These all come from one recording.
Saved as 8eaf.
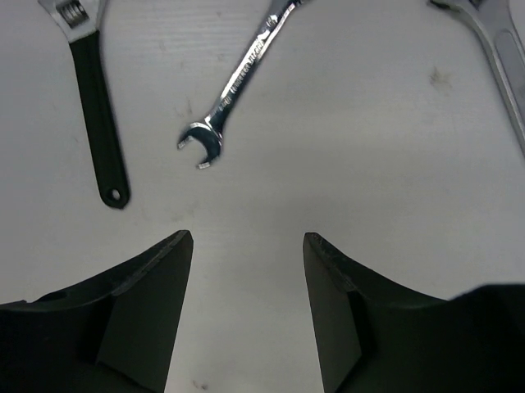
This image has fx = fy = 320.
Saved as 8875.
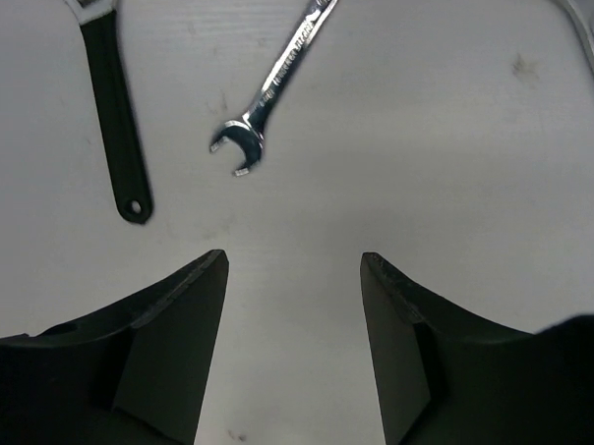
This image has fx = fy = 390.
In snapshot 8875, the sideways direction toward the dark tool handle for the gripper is left.
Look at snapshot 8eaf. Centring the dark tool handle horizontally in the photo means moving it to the right.
